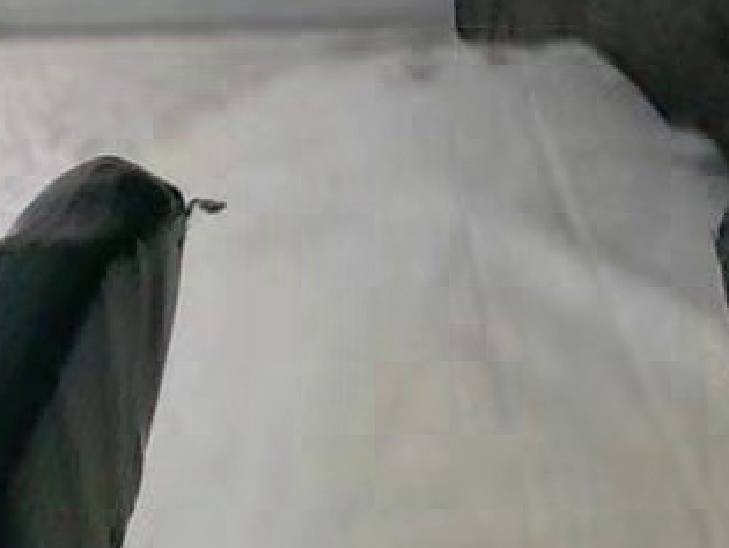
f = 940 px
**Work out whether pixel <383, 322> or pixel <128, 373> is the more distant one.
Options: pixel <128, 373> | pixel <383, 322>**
pixel <383, 322>

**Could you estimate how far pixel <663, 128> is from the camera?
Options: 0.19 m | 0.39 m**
0.39 m

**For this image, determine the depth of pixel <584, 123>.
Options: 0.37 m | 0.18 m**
0.37 m

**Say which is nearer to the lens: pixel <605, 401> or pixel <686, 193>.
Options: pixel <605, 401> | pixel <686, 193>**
pixel <605, 401>

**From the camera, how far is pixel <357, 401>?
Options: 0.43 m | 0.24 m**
0.24 m

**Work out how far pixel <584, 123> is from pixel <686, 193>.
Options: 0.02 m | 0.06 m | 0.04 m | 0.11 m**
0.06 m

